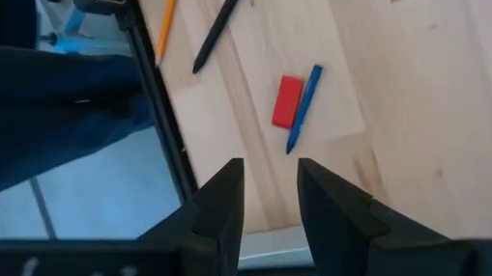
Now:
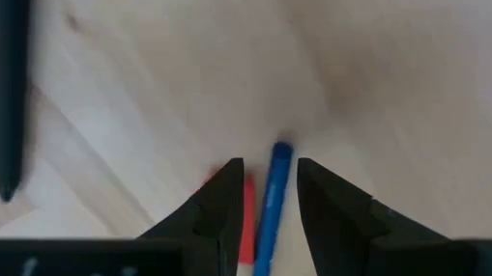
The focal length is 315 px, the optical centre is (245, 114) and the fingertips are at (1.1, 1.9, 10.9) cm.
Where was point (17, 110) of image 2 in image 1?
[220, 31]
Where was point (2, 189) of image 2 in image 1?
[195, 67]
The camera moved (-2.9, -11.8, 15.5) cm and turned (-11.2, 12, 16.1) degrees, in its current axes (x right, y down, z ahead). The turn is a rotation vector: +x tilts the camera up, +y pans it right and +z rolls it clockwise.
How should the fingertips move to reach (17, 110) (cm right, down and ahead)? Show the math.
Same point in image 1: (220, 31)
Lens distortion: small
Corrected for the turn = (220, 31) rotated by (11.2, -12, -16.1) degrees = (113, -23)
Parallax in y = -23 - 110 = -133 px
Pixels from centre = -23 - 114 = -137 px
Depth = (focal length * move down - pixels from centre * move ahead) / parallax = (315 * (-11.8) - (-137) * 15.5) / (-133) = (-3717 - (-2123.5)) / (-133) = -1593.5 / (-133) = 12.0 cm
Right of the camera = (x - centre x) * depth / focal length = (17 - 245) * 12.0 / 315 = -8.7 cm
Down from the camera = (y - centre y) * depth / focal length = (110 - 114) * 12.0 / 315 = -0.2 cm
From the fingertips = (right, down, depth) - fingertips = (-8.7, -0.2, 12.0) - (1.1, 1.9, 10.9) = (-9.8, -2.1, 1.1) cm
Between the fingers? no
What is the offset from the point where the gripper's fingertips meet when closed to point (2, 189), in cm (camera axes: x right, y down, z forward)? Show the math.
Same point in image 1: (195, 67)
Lens distortion: small
Corrected for the turn = (195, 67) rotated by (11.2, -12, -16.1) degrees = (99, 25)
Parallax in y = 25 - 189 = -164 px
Pixels from centre = 25 - 114 = -89 px
Depth = (focal length * move down - pixels from centre * move ahead) / parallax = (315 * (-11.8) - (-89) * 15.5) / (-164) = (-3717 - (-1379.5)) / (-164) = -2337.5 / (-164) = 14.3 cm
Right of the camera ~ -11.2 cm
Down from the camera ~ 3.5 cm
From the fingertips = (right, down, depth) - fingertips = (-11.2, 3.5, 14.3) - (1.1, 1.9, 10.9) = (-12.3, 1.6, 3.4) cm
Between the fingers? no
